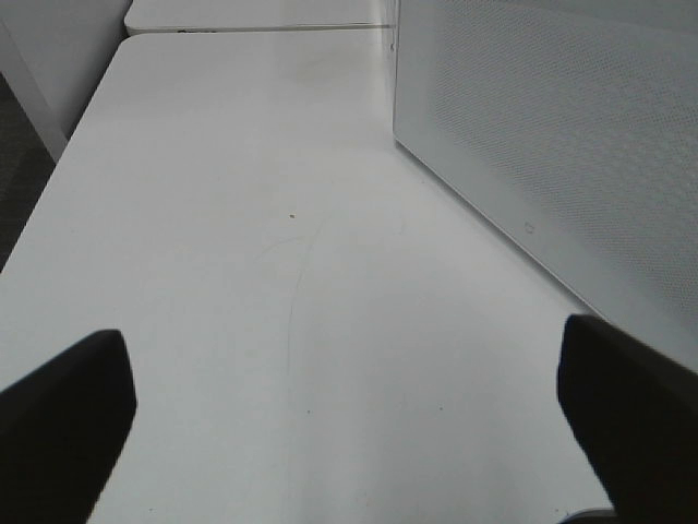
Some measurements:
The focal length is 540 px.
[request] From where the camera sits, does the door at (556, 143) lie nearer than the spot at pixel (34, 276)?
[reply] yes
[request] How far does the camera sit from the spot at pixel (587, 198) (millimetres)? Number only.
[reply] 363
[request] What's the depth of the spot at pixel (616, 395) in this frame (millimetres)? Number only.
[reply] 101
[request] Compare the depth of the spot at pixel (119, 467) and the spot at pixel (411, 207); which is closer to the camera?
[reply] spot at pixel (119, 467)
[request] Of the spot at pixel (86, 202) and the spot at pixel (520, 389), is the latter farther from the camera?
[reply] no
